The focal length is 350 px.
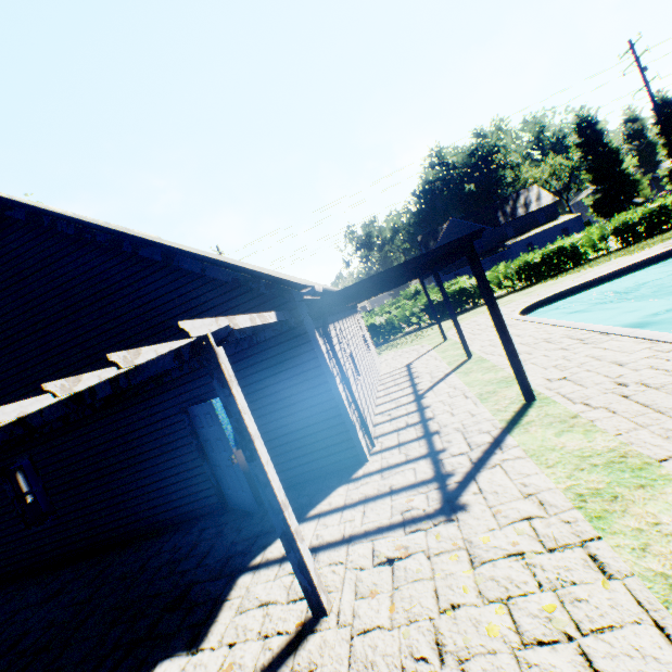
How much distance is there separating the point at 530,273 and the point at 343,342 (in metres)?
19.0

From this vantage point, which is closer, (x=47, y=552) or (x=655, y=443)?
(x=655, y=443)

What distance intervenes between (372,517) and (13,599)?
7901 mm

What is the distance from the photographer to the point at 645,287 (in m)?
15.3

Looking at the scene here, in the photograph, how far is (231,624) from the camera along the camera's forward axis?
3.88 meters

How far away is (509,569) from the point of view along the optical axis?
316 centimetres

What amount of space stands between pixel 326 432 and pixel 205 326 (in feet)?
12.7

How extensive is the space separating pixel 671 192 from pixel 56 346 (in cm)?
7442

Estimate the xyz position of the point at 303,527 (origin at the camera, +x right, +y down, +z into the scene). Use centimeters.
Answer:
(-49, 288, 525)

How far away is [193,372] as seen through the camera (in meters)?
6.93

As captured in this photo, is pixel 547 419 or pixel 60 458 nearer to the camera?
pixel 547 419

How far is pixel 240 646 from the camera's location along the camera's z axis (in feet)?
11.6

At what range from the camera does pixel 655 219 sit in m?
21.7

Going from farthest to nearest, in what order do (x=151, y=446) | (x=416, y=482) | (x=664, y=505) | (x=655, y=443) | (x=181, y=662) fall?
(x=151, y=446) > (x=416, y=482) > (x=655, y=443) > (x=181, y=662) > (x=664, y=505)

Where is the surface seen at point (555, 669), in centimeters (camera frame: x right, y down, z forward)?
(143, 218, 231)

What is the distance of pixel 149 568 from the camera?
19.5ft

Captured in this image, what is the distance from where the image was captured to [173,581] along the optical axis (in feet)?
17.2

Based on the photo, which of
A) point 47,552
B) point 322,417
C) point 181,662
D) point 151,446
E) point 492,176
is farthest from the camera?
point 492,176

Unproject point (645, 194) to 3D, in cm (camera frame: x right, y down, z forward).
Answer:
(3794, -1730, 4293)

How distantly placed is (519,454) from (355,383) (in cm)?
414

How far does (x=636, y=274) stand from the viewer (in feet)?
50.3

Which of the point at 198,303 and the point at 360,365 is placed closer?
the point at 198,303

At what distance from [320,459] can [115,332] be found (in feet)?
16.1
